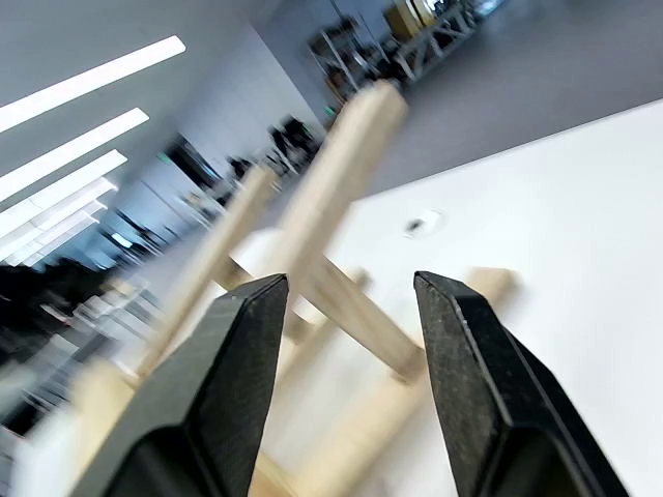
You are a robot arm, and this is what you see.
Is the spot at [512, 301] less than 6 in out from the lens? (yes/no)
No.
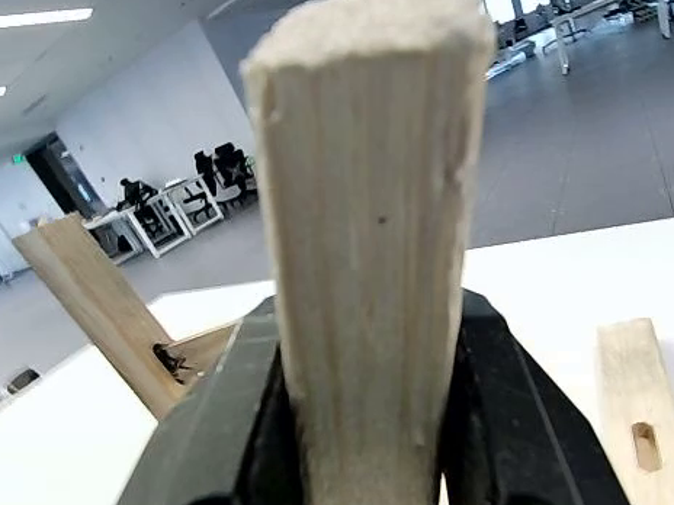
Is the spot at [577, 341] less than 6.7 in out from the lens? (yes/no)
No.
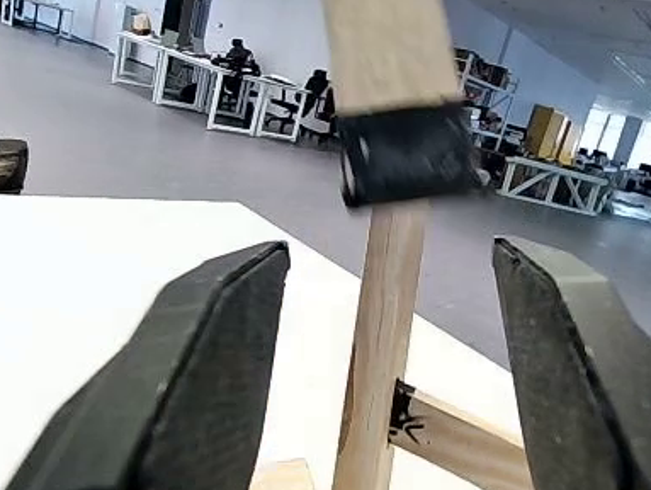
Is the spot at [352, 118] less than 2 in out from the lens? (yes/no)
No.
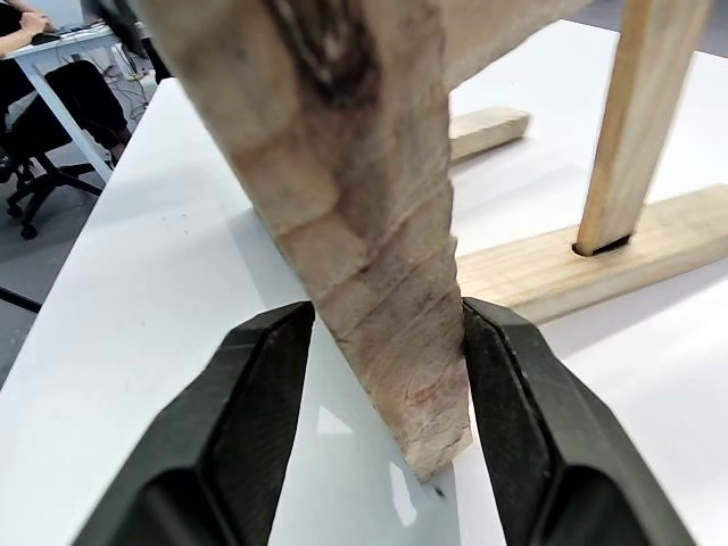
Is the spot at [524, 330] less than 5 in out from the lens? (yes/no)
Yes.
